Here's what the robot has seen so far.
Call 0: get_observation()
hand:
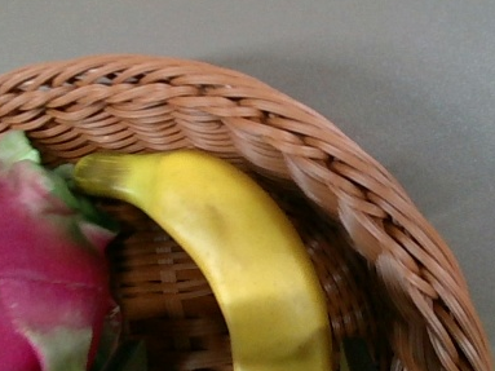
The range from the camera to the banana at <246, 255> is 17.8 cm.
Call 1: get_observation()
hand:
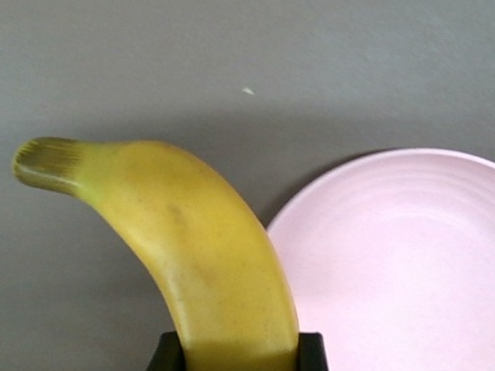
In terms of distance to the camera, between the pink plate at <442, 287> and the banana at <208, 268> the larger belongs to the pink plate.
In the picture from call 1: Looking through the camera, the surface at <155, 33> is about 29.5 cm away.
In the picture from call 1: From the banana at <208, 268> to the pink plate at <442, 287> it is 20.1 cm.
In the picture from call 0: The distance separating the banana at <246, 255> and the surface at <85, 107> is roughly 7.7 cm.
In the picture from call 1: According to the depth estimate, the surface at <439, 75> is 28.0 cm from the camera.
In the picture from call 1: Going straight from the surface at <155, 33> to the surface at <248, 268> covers 19.6 cm.
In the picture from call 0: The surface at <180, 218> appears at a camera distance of 18.3 cm.
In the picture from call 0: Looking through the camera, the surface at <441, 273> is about 13.9 cm away.
